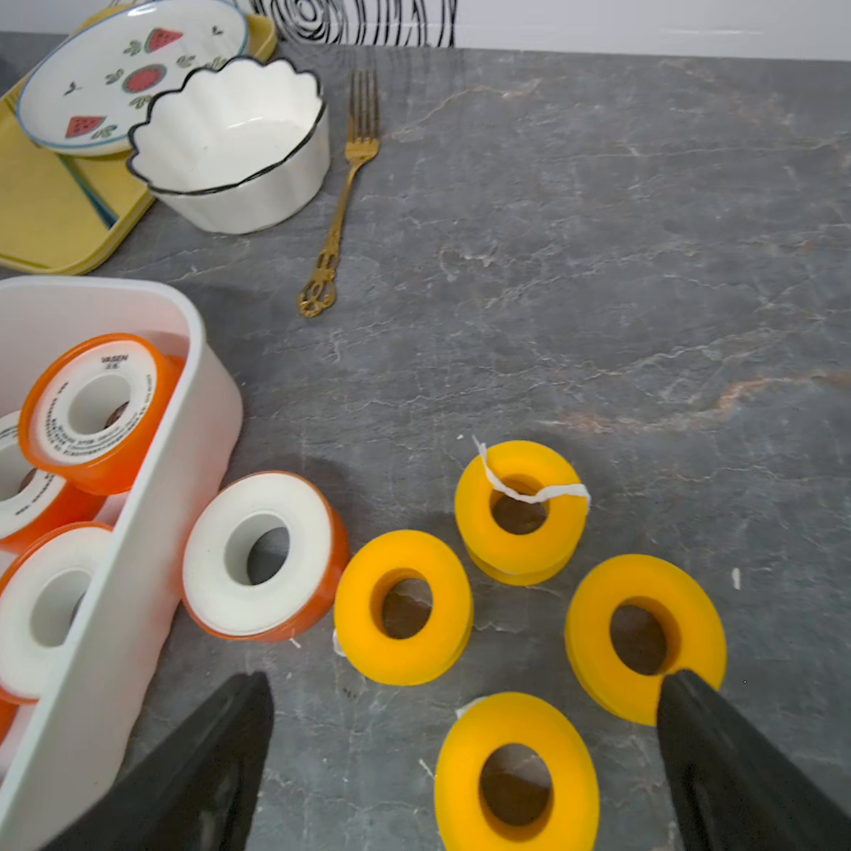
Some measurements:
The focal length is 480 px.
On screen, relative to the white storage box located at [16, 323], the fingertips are lower.
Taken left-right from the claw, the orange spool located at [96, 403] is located 0.181 metres to the left.
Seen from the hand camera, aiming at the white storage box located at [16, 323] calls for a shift up.
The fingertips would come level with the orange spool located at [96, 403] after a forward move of 0.149 metres.
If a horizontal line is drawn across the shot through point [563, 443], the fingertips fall below it.
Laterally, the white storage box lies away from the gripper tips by 0.249 metres to the left.
